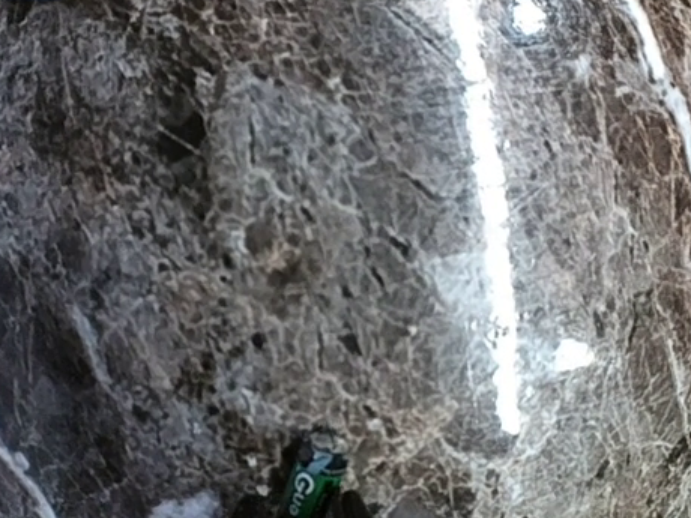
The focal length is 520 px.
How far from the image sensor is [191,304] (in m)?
0.092

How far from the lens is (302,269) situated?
0.094m

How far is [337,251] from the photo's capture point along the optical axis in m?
0.094

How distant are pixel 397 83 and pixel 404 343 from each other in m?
0.049

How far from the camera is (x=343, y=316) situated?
0.096 metres

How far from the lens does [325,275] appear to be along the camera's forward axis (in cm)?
9.4

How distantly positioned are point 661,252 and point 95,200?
12.0 cm

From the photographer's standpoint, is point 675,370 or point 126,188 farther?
point 675,370

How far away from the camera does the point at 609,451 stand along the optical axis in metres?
0.109

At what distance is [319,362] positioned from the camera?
0.317ft

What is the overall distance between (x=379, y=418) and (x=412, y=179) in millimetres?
47

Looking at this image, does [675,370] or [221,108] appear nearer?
[221,108]

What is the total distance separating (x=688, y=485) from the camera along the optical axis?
0.115 meters

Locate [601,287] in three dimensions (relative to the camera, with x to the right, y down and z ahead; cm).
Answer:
(5.5, 0.6, 10.2)

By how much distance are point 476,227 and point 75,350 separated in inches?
3.22

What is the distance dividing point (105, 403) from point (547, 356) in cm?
9.1

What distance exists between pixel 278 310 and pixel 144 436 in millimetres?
39

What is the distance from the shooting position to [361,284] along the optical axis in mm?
95

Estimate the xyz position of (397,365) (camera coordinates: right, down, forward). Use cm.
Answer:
(1.0, 2.1, 9.9)

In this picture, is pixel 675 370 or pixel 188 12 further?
pixel 675 370

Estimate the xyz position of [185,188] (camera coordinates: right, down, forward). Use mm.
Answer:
(-29, -13, 89)
